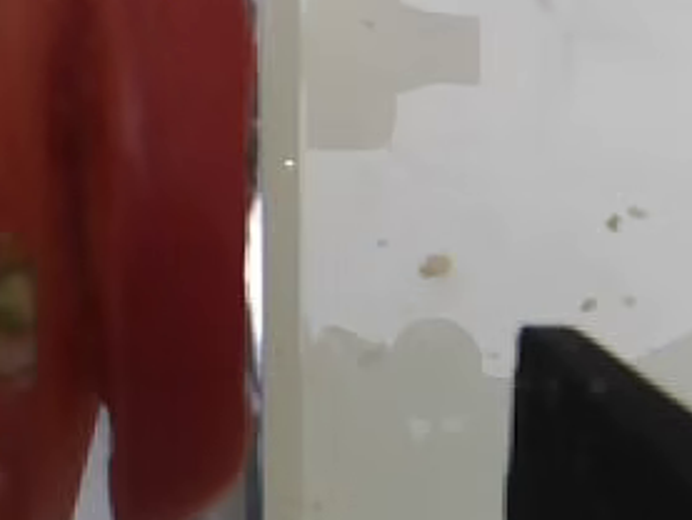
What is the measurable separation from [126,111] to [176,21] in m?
0.01

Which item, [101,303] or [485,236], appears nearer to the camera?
[101,303]

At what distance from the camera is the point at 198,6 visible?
0.13 meters

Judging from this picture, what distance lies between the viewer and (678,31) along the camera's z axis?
0.20 meters

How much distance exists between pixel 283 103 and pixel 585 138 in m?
0.05

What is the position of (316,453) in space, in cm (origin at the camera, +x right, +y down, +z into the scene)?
(-0.6, 3.4, 22.2)

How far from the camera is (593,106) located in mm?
206

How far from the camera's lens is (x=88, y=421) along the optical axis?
0.16 metres

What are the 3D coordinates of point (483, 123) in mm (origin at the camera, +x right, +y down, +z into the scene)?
(23, -23, 205)

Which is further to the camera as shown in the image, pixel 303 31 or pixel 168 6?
pixel 303 31

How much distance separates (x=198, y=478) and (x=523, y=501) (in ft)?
0.14

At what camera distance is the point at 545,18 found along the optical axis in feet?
0.66

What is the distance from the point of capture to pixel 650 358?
0.22 m

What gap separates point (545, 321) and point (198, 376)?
0.313ft

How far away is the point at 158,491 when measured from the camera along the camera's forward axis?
0.14m

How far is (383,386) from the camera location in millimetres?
219

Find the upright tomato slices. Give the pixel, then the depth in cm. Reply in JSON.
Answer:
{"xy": [88, 221], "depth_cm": 14.1}

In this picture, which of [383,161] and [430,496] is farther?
[430,496]
